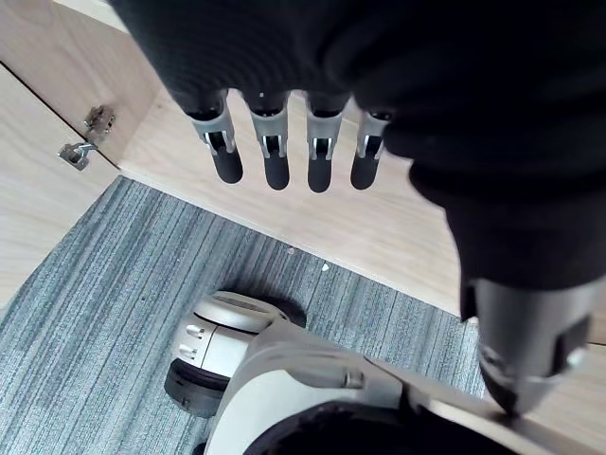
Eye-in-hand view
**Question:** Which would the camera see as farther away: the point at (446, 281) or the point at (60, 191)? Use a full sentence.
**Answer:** Given the point at (446, 281) and the point at (60, 191), the farther one from the lens is the point at (446, 281).

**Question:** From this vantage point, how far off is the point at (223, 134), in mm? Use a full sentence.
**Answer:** The distance between the camera and the point at (223, 134) comes out to 134mm.

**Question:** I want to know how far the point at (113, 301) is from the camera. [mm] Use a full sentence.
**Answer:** The distance between the lens and the point at (113, 301) is 540mm.

